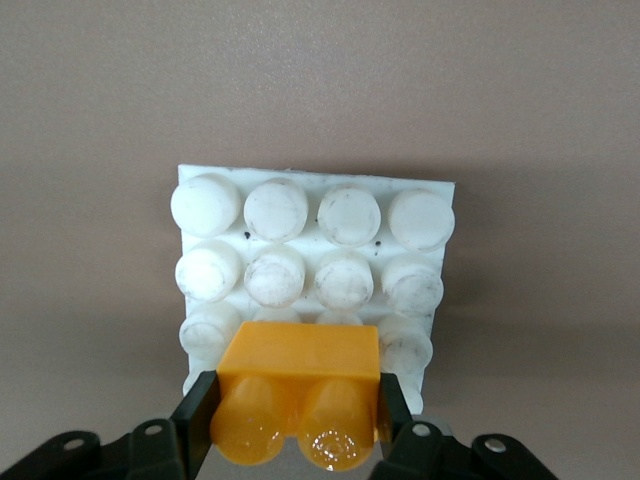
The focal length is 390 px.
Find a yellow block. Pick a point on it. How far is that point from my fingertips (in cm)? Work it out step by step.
Where the fingertips would meet: pixel (298, 390), depth ≈ 16.4 cm
Yellow block: pixel (303, 380), depth ≈ 14.2 cm
Forward = object depth - fingertip depth = 14.2 - 16.4 = -2.2 cm
Right of the fingertips ≈ 0.3 cm
Down from the fingertips ≈ -1.2 cm
Total distance = √(forward² + right² + down²) = √((-2.2)² + 0.3² + (-1.2)²) = 2.5 cm
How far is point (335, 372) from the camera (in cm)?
14.2
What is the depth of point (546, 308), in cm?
19.9
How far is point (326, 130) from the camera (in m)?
0.176
